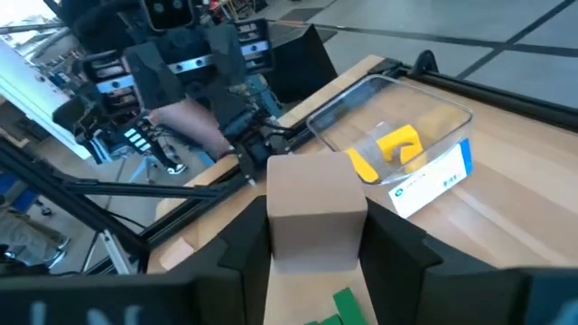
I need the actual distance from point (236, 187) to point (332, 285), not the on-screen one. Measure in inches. 13.5 in
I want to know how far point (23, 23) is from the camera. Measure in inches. 148.5 in
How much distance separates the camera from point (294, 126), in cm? 69.2 cm
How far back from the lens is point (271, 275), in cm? 44.9 cm
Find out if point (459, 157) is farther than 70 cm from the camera No
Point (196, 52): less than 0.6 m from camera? Yes
